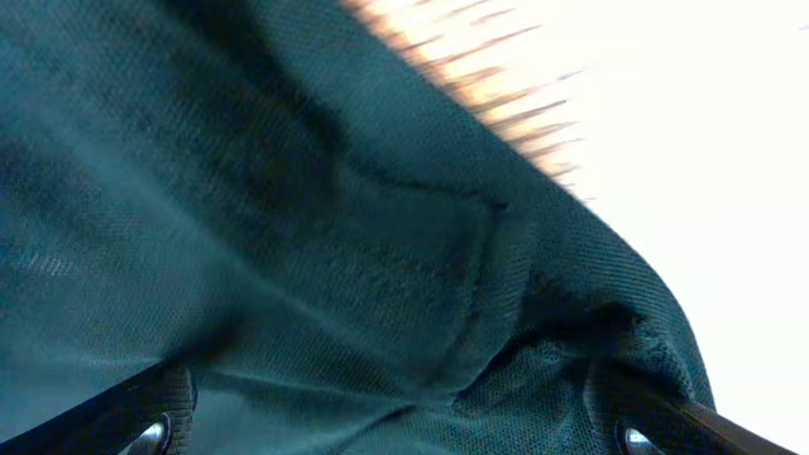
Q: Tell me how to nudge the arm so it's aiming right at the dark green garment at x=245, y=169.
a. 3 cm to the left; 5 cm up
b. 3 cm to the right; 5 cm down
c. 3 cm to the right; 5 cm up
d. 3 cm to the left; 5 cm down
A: a
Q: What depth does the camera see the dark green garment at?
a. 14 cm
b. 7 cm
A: b
